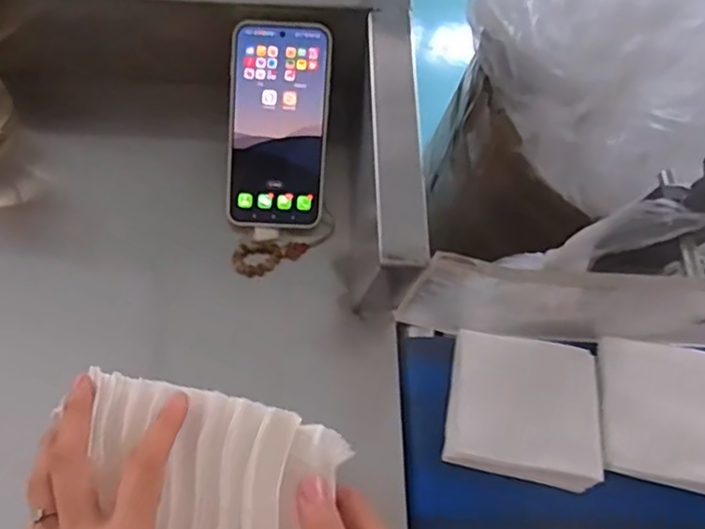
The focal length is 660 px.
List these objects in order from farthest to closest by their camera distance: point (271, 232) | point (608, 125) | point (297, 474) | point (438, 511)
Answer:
1. point (608, 125)
2. point (271, 232)
3. point (438, 511)
4. point (297, 474)

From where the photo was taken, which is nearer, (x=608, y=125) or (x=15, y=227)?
(x=15, y=227)

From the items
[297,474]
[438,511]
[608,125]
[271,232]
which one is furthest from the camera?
[608,125]

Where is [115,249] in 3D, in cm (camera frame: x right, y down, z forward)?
(-19.1, -1.2, 51.3)

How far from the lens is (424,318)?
1.702 feet

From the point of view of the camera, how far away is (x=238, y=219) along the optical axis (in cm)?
51.4

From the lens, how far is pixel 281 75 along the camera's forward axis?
0.496 metres

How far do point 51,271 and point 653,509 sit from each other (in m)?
0.473

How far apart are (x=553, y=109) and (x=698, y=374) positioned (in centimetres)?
43.3

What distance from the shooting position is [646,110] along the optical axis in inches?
31.21

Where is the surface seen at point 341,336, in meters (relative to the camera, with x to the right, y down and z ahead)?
(-0.010, 0.054, 0.503)

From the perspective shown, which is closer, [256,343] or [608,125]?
[256,343]

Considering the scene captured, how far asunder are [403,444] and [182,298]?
7.72 inches

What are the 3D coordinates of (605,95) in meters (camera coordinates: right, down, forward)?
(0.302, -0.206, 0.847)

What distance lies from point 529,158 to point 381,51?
1.517 feet

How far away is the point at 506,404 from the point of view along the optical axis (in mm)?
488

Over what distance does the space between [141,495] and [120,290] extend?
0.719ft

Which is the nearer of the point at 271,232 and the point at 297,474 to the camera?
the point at 297,474

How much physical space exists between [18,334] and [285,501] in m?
0.253

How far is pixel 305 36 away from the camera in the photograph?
1.613 feet

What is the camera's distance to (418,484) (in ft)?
1.543

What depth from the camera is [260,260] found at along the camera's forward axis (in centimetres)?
51.2

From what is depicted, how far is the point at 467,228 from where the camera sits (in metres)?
1.085
